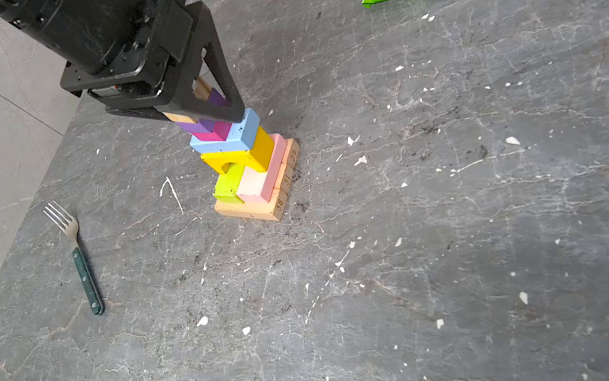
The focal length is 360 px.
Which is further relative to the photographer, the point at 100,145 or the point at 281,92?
the point at 100,145

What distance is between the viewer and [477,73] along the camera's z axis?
30.2cm

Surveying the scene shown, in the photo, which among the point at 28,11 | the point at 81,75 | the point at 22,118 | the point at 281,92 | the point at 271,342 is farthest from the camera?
the point at 22,118

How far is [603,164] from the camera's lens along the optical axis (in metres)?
0.229

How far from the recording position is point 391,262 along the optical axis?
0.263 metres

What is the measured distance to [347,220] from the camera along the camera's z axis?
29.7 cm

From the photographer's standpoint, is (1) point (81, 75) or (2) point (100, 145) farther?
(2) point (100, 145)

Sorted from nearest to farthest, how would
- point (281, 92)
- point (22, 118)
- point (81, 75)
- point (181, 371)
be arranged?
point (81, 75) → point (181, 371) → point (281, 92) → point (22, 118)

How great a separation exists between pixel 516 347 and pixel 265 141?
23.4cm

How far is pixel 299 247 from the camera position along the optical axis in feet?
1.007

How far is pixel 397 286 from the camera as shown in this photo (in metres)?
0.252

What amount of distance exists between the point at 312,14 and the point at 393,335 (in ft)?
1.152

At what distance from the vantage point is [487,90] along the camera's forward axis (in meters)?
0.291

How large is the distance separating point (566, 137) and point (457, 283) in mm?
115

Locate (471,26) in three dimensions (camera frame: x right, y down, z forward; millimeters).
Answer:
(140, -126, 327)

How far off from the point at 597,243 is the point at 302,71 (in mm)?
301

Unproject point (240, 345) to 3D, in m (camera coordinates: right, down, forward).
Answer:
(-0.055, 0.123, 0.290)

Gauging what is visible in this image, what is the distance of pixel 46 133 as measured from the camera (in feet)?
2.334

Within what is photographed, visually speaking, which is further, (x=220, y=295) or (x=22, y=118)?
(x=22, y=118)

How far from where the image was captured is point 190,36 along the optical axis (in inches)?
9.13

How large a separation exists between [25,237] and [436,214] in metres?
0.639

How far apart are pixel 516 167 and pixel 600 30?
10.8 centimetres

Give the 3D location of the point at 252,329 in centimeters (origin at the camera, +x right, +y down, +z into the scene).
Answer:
(-4.4, 11.1, 29.1)
